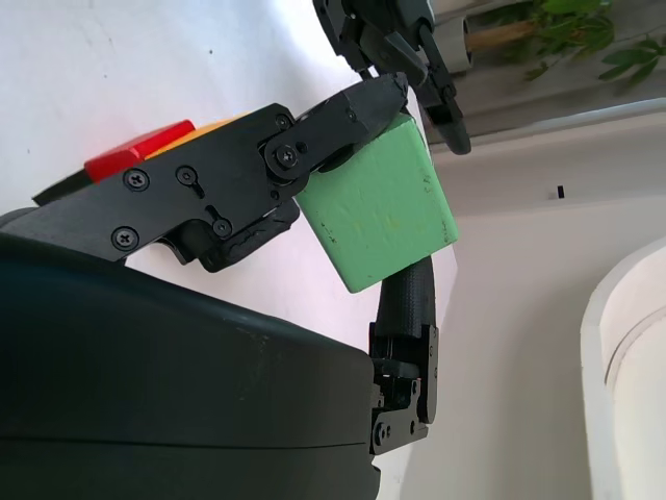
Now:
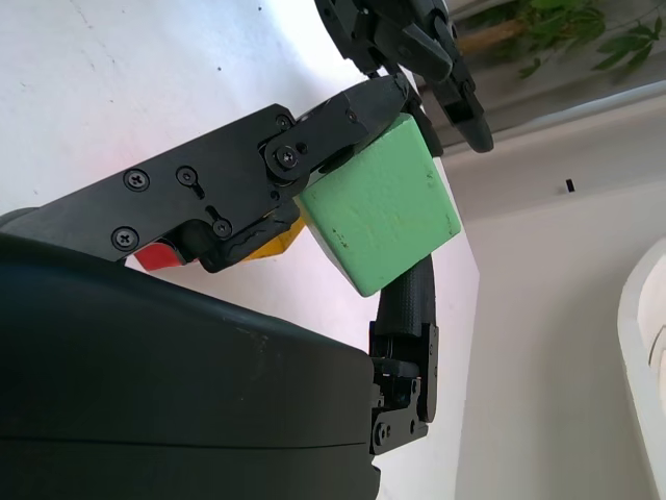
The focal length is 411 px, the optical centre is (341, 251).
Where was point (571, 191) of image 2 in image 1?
[561, 197]
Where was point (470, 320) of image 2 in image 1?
[445, 312]
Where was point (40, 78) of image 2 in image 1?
[40, 52]
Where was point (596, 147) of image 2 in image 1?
[590, 157]
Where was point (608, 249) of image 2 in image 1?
[585, 257]
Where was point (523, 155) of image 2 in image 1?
[519, 158]
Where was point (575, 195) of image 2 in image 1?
[565, 202]
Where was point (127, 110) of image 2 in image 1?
[119, 87]
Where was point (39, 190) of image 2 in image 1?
[32, 153]
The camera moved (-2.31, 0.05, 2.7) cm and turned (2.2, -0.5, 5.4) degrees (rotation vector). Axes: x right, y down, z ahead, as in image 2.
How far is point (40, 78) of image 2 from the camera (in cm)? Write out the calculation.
In image 1: (40, 52)
Lens distortion: small
With the camera's turn undone = (40, 52) rotated by (-2.2, 0.5, -5.4) degrees = (34, 100)
Parallax in y = 100 − 78 = 22 px
Pixels from centre = 100 − 251 = -151 px
Depth = (focal length × move down − pixels from centre × move ahead) ÷ parallax = (411 × 0.05 − (-151) × 2.7) ÷ 22 = (20.55 − (-407.7)) ÷ 22 = 428.25 ÷ 22 = 19.5 cm
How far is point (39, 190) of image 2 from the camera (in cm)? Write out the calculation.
In image 1: (32, 153)
Lens distortion: small
With the camera's turn undone = (32, 153) rotated by (-2.2, 0.5, -5.4) degrees = (33, 199)
Parallax in y = 199 − 190 = 9 px, too small to triangulate
Depth ≈ 18.5 cm
